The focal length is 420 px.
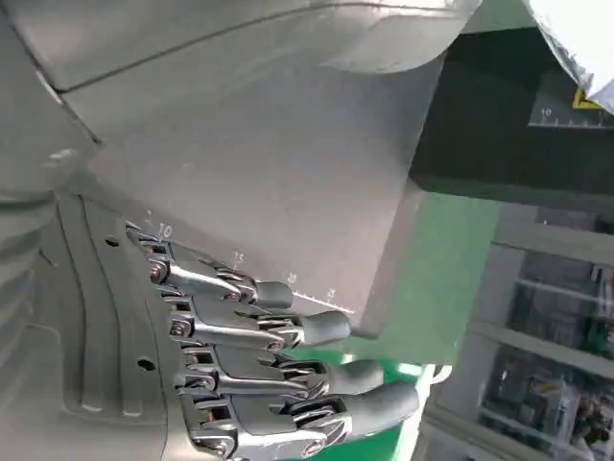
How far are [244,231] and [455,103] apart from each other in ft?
0.78

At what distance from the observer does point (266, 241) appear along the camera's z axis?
0.25 m

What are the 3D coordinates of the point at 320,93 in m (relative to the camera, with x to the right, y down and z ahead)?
(0.009, -0.085, 0.260)

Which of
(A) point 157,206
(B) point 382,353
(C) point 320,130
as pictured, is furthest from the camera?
(B) point 382,353

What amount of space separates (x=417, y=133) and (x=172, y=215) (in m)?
0.25

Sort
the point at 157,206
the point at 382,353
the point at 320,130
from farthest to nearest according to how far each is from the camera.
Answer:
the point at 382,353
the point at 320,130
the point at 157,206

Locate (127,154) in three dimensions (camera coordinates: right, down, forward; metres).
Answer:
(-0.074, -0.032, 0.176)

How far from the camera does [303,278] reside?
11.03 inches

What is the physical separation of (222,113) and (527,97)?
0.25 m

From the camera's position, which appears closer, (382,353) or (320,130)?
(320,130)

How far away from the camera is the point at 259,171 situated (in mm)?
233

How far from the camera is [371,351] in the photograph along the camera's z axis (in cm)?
42.8

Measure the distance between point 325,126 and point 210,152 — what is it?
0.298ft

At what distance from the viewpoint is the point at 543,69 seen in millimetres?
322

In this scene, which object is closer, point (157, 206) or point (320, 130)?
point (157, 206)

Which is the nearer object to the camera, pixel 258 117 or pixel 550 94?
pixel 258 117

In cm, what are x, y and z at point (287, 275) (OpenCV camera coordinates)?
(-1.2, 2.8, 26.7)

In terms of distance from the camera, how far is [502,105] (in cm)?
33.3

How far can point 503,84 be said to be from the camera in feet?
1.11

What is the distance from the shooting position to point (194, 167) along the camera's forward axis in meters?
0.20

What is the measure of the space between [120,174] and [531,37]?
339mm

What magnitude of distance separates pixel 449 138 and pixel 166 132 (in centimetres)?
25.1

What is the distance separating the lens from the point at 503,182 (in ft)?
1.03
